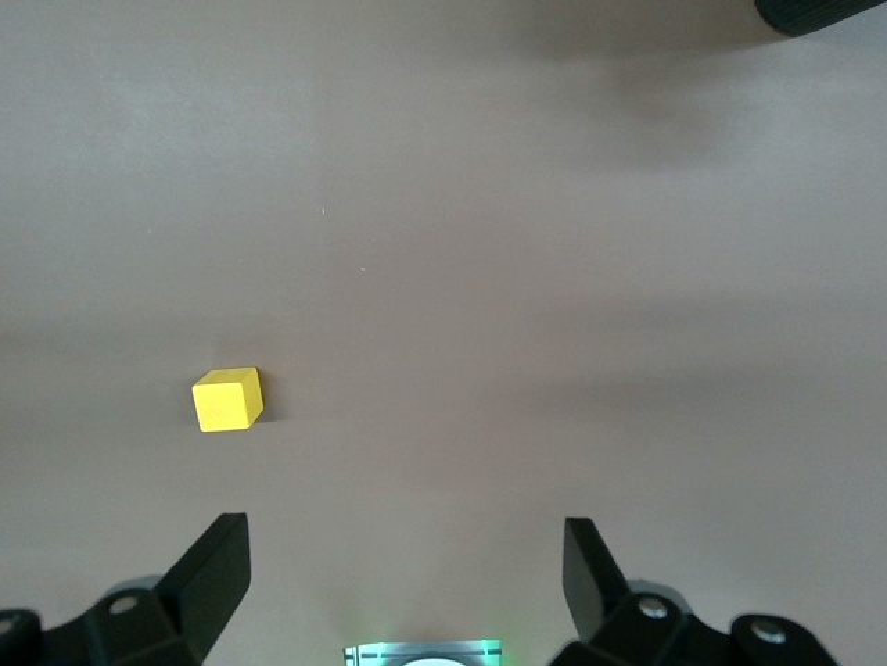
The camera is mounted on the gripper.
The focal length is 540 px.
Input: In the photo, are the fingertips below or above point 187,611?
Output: above
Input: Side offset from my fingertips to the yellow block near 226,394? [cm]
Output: 20cm to the left
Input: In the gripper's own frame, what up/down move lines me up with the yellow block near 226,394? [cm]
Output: 4cm down
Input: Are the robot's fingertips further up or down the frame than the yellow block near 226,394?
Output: down
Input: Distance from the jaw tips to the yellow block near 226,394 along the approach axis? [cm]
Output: 35cm
